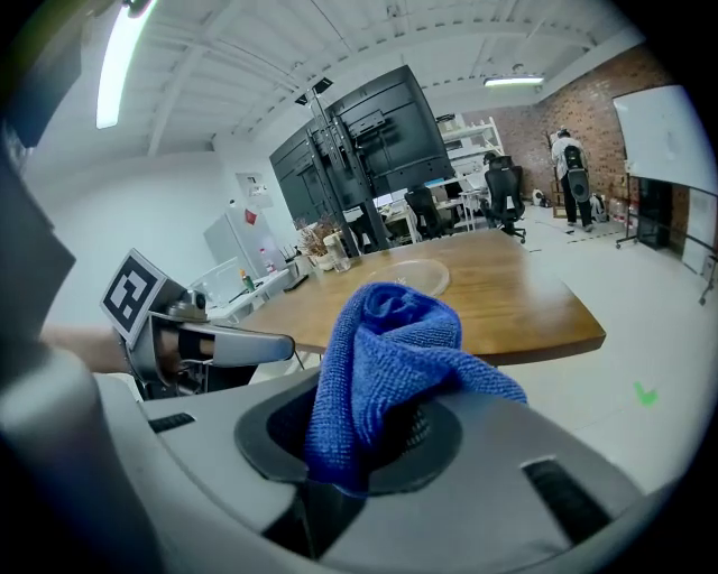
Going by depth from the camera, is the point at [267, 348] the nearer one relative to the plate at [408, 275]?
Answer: Yes.
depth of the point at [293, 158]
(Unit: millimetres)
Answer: Approximately 1025 millimeters.
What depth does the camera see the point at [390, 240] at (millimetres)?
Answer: Approximately 2286 millimeters.
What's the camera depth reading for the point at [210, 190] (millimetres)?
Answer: Approximately 1551 millimeters.
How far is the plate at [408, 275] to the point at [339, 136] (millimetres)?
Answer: Approximately 863 millimeters.
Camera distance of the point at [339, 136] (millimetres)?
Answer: Approximately 739 millimeters.
